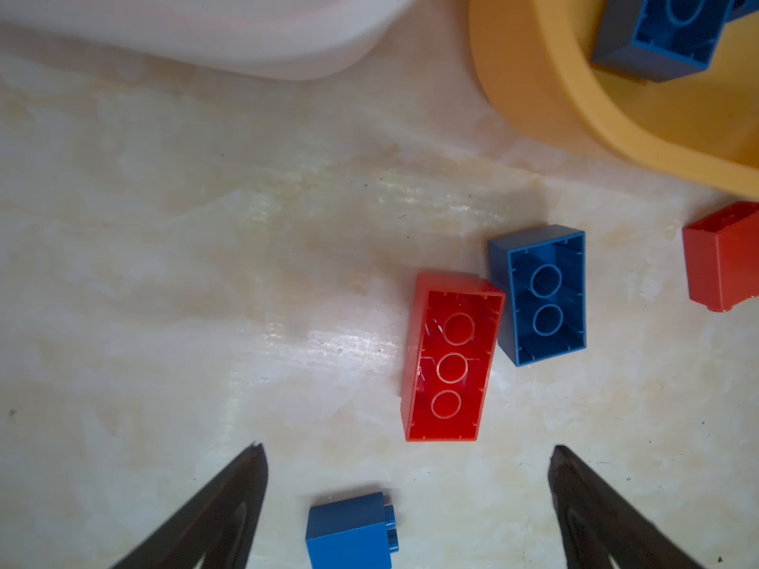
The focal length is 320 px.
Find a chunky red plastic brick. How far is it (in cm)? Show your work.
Pixel: (731, 243)
Endpoints: (728, 206), (739, 302)
Apparent size = sqrt((739 - 728)^2 + (302 - 206)^2) = 97 px
Real size ≈ 4.3 cm
Distance = focal length * real size / apparent size = 320 * 4.3 / 97 = 14.2 cm
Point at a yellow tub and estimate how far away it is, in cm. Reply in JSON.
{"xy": [756, 127], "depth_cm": 13.7}
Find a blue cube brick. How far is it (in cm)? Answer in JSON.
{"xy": [538, 257], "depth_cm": 12.9}
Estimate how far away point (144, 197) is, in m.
0.12
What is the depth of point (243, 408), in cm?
14.4
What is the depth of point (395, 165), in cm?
12.6
